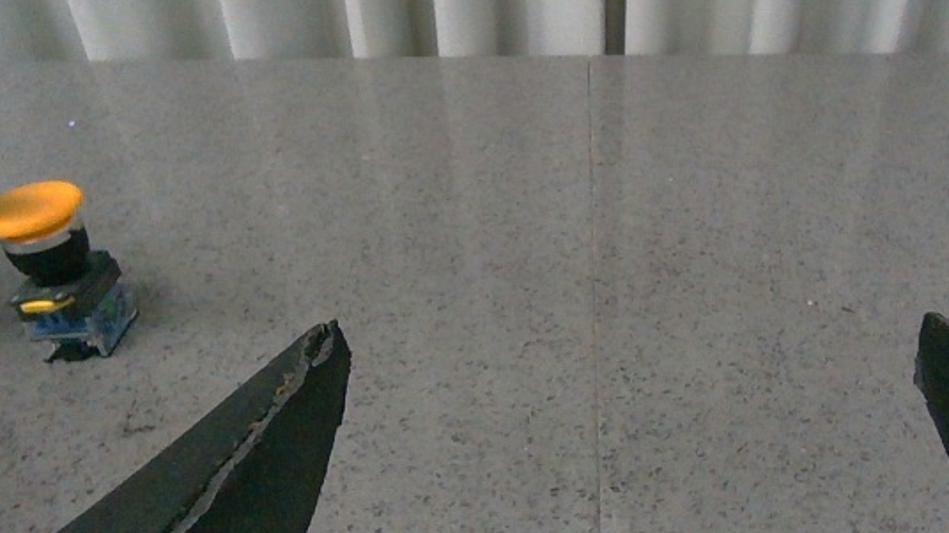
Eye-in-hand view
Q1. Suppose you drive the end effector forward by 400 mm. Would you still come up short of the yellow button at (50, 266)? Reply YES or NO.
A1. NO.

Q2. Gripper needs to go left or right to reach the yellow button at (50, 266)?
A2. Left!

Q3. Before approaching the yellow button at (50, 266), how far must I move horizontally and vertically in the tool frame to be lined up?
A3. 222 mm left; 110 mm down.

